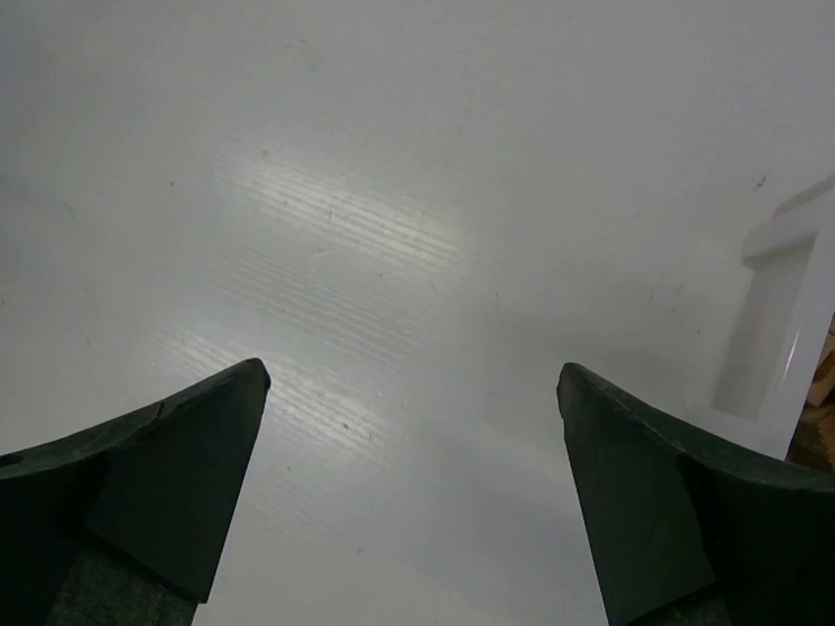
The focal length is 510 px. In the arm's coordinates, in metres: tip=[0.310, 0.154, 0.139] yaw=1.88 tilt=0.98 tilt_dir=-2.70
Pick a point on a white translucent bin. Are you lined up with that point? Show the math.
White translucent bin: pixel (778, 251)
Going straight down, the gripper lands at: (467, 366)
Offset right in the image ~ 0.156 m
Offset up in the image ~ 0.057 m
Image right, in the arm's axes = (cos(yaw), sin(yaw)) = (cos(1.88), sin(1.88)) = (-0.304, 0.953)
Image up, in the arm's axes = (-sin(yaw), cos(yaw)) = (-0.953, -0.304)
Move = offset right * image right + offset up * image up = 0.156 * (-0.304, 0.953) + 0.057 * (-0.953, -0.304) = (-0.102, 0.131) m
Goal = tip + move = (0.310, 0.154) + (-0.102, 0.131) = (0.208, 0.285) m
Length of the move = sqrt((-0.102)**2 + 0.131**2) = 0.166 m
Lined up (within 0.02 m)? 0.166 >= 0.02, so no
